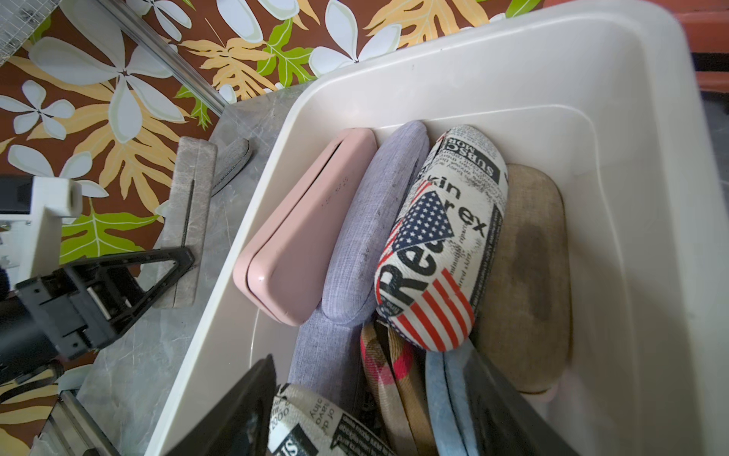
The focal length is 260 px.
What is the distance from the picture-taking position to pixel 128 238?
613mm

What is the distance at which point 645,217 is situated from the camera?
0.10 m

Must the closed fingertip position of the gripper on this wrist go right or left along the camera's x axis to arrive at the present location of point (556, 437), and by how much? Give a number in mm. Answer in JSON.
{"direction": "right", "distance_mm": 46}

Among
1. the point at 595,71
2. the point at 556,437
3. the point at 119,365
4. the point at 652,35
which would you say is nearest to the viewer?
the point at 556,437

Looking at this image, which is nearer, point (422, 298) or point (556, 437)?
point (556, 437)

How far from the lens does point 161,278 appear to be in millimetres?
251

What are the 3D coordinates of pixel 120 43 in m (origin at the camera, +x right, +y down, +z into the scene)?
(-0.554, -0.392, 0.583)

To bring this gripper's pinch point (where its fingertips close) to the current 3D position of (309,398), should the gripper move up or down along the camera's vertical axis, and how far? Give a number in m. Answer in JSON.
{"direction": "down", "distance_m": 0.035}

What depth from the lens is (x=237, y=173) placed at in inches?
22.16

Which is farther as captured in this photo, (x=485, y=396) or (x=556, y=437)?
(x=485, y=396)

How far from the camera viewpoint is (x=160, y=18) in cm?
57.7

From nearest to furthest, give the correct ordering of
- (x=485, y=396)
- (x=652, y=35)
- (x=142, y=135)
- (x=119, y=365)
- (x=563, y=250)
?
(x=485, y=396) → (x=652, y=35) → (x=563, y=250) → (x=119, y=365) → (x=142, y=135)

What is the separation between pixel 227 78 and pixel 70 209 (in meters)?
0.58

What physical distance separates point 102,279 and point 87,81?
0.59 metres

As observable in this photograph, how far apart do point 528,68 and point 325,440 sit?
225 millimetres

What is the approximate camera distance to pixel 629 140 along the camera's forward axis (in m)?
0.12

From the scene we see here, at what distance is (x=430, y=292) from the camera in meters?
0.13

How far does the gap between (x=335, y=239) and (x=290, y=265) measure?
0.04 meters

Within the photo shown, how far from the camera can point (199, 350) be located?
0.16 meters

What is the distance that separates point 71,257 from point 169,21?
524 mm

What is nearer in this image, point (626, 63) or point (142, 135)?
point (626, 63)

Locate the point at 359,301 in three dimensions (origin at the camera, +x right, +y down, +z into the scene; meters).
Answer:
(-0.002, 0.041, 0.150)

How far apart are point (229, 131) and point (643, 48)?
0.75 metres

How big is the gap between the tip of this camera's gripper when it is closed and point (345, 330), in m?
0.10

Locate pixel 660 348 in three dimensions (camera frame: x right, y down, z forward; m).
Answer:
(0.098, 0.037, 0.084)

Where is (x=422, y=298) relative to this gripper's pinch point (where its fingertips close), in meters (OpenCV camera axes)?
(0.029, -0.018, 0.031)

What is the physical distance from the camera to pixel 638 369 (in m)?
0.09
